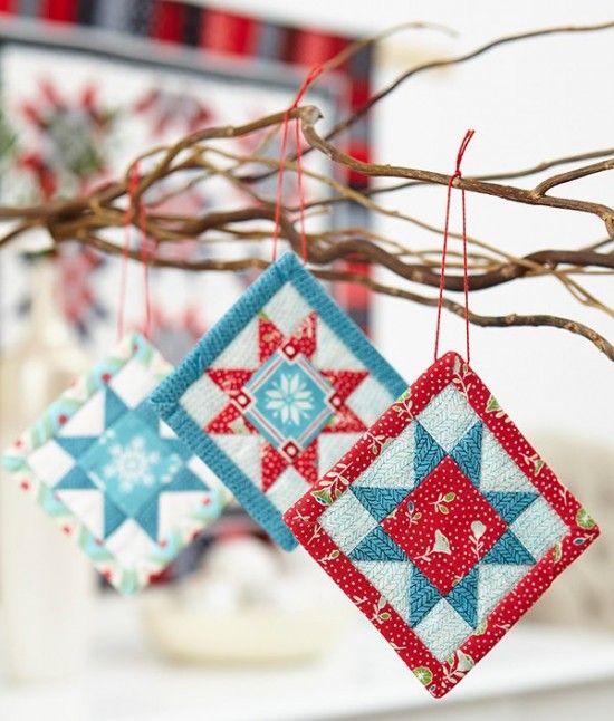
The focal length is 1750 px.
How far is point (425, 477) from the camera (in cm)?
65.3
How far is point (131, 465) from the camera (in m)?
0.839
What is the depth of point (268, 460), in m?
0.722
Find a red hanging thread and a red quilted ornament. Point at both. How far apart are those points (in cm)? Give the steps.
Red hanging thread: pixel (463, 247), depth ≈ 66.2 cm
Red quilted ornament: pixel (444, 515), depth ≈ 65.6 cm
Offset in the image plane ≈ 10.1 cm
Depth offset = 66.2 - 65.6 = 0.6 cm
Straight-line distance = √(offset in the image plane² + depth offset²) = √(10.1² + 0.6²) = 10.1 cm
